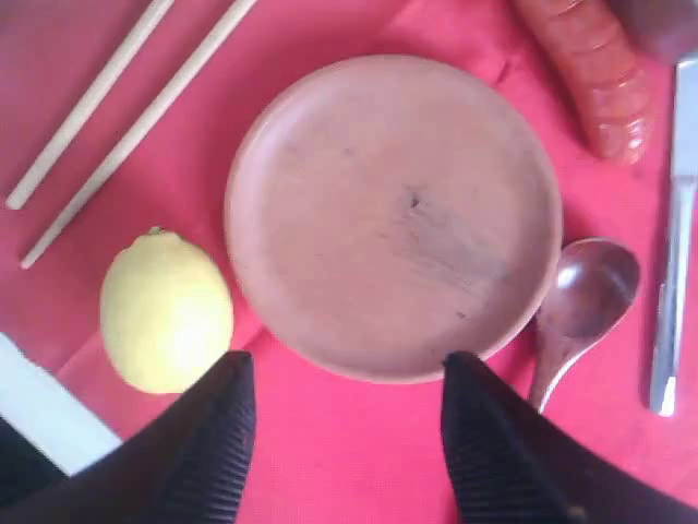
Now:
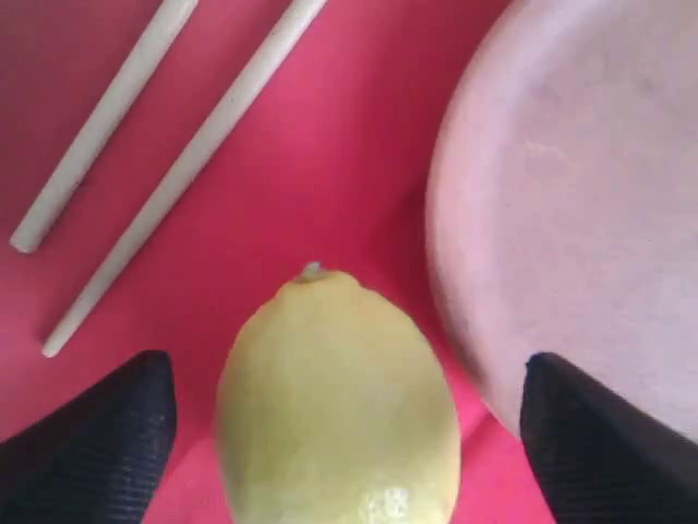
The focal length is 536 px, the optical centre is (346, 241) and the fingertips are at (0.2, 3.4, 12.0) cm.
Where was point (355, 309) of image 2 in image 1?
[172, 252]
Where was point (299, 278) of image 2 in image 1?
[147, 234]
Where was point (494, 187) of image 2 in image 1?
[264, 198]
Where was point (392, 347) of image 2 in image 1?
[193, 274]
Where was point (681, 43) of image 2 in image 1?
[366, 130]
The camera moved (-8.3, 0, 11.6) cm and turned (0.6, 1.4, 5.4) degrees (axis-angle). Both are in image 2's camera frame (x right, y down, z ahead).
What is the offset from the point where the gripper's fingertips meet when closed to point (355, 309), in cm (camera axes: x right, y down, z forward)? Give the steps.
Same point in image 1: (172, 252)
Lens distortion: small
Without the rotation = (172, 252) rotated by (-0.6, -1.4, -5.4) degrees = (159, 275)
Shift in x = 159 − 355 = -196 px
Pixels from centre = 159 − 346 = -187 px
Depth = (focal length × move right − pixels from centre × move ahead) / shift = (536 × (-8.3) − (-187) × 11.6) / (-196) = (-4448.8 − (-2169.2)) / (-196) = -2279.6 / (-196) = 11.6 cm
Right of the camera = (x − centre x) × depth / focal length = (355 − 346) × 11.6 / 536 = 0.2 cm
Down from the camera = (y − centre y) × depth / focal length = (309 − 241) × 11.6 / 536 = 1.5 cm
Offset = (right, down, depth) − fingertips = (0.2, 1.5, 11.6) − (0.2, 3.4, 12.0) = (0.0, -1.9, -0.4) cm
Between the fingers? no
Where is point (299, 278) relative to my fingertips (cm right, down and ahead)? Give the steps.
Same point in image 1: (147, 234)
Lens distortion: small
Without the rotation = (147, 234) rotated by (-0.6, -1.4, -5.4) degrees = (132, 259)
Shift in x = 132 − 299 = -167 px
Pixels from centre = 132 − 346 = -214 px
Depth = (focal length × move right − pixels from centre × move ahead) / shift = (536 × (-8.3) − (-214) × 11.6) / (-167) = (-4448.8 − (-2482.4)) / (-167) = -1966.4 / (-167) = 11.8 cm
Right of the camera = (x − centre x) × depth / focal length = (299 − 346) × 11.8 / 536 = -1.0 cm
Down from the camera = (y − centre y) × depth / focal length = (278 − 241) × 11.8 / 536 = 0.8 cm
Offset = (right, down, depth) − fingertips = (-1.0, 0.8, 11.8) − (0.2, 3.4, 12.0) = (-1.2, -2.6, -0.2) cm
Between the fingers? no
